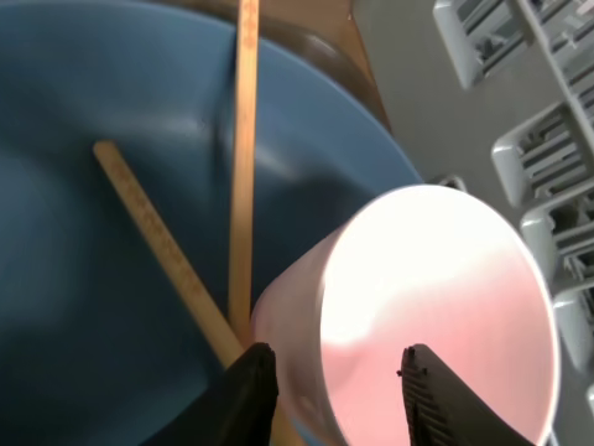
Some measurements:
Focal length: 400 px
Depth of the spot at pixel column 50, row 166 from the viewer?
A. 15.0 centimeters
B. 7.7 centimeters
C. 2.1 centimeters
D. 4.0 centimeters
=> A.
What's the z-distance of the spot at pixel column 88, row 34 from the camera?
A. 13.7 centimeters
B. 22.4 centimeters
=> A.
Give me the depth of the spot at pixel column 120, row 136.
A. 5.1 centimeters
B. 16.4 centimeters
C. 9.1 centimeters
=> B.
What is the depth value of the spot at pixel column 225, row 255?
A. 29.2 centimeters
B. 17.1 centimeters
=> B.
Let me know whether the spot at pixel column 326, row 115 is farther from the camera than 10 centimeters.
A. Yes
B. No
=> A.
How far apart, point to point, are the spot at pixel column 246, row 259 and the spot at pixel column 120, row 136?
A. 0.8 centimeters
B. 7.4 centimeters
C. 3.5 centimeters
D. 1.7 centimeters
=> B.
